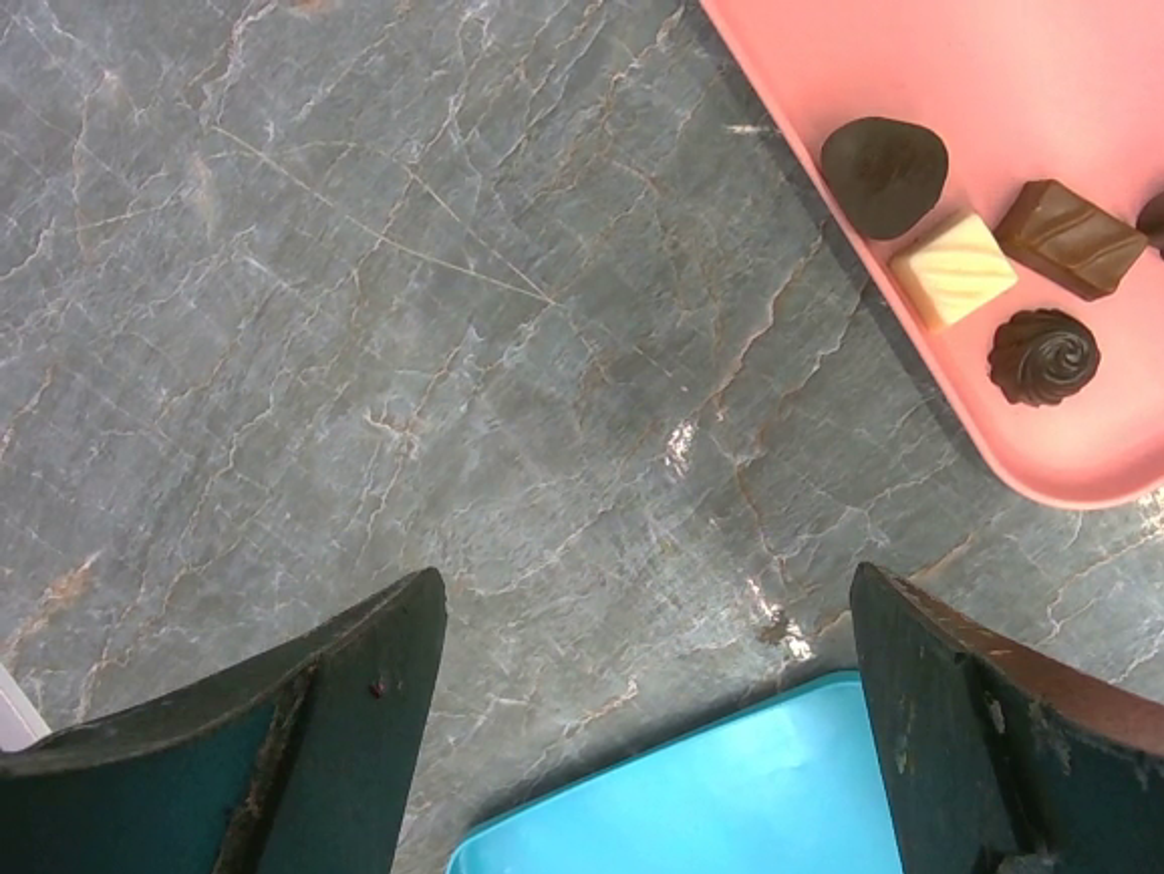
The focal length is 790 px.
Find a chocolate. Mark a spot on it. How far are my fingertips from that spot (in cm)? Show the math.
Where the fingertips would meet: pixel (647, 585), depth ≈ 14.9 cm
Chocolate: pixel (883, 166), depth ≈ 21.1 cm
Ahead = object depth - fingertip depth = 21.1 - 14.9 = 6.2 cm
Right of the fingertips ≈ 6.3 cm
Down from the fingertips ≈ -10.5 cm
Distance = sqrt(ahead^2 + right^2 + down^2) = sqrt(6.2^2 + 6.3^2 + (-10.5)^2) = 13.7 cm
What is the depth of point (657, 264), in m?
0.247
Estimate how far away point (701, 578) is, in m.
0.267
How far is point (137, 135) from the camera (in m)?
0.262
